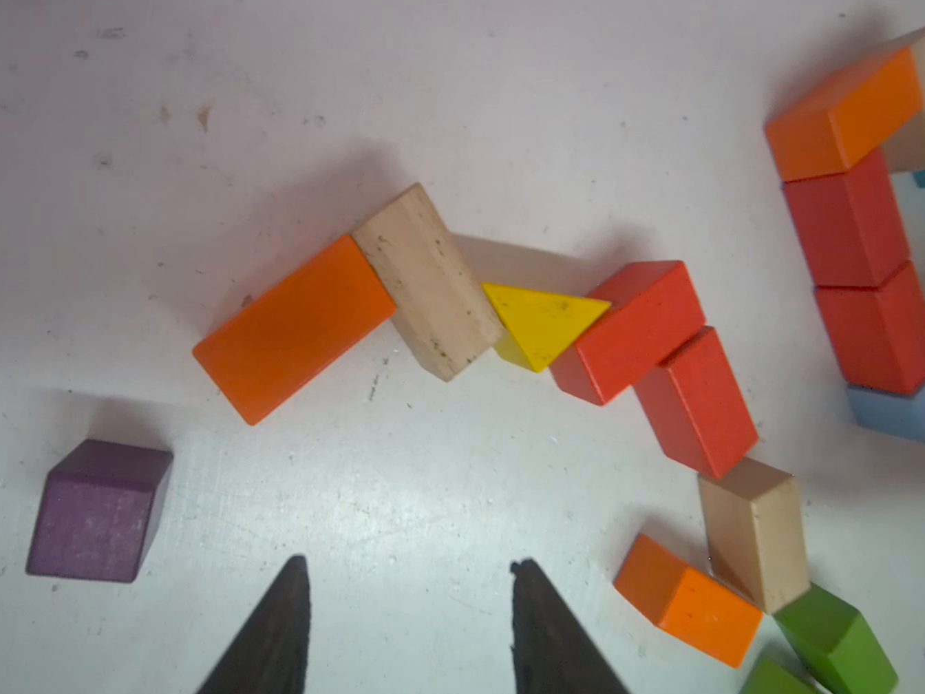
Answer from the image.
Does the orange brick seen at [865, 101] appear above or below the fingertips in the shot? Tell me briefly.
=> The orange brick seen at [865, 101] appears above the fingertips in the shot.
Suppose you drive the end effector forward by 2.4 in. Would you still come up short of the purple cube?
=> No.
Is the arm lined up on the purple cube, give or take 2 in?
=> No.
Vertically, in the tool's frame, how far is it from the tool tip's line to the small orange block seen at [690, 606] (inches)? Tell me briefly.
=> Should be 4.4 in down.
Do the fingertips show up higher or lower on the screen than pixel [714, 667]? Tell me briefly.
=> The fingertips are higher in the frame.
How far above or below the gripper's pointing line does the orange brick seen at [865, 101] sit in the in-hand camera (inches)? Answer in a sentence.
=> Nudge it 3.1 in up.
